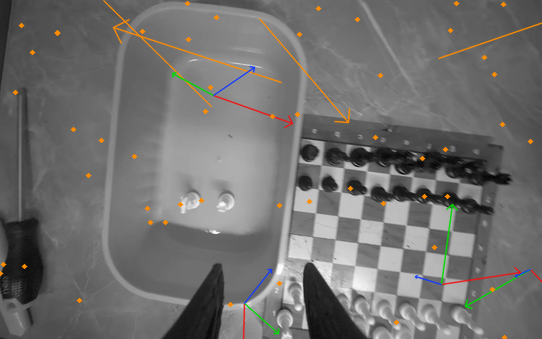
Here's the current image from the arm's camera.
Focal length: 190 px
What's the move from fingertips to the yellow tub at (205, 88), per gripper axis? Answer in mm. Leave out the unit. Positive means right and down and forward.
[-67, -64, 180]

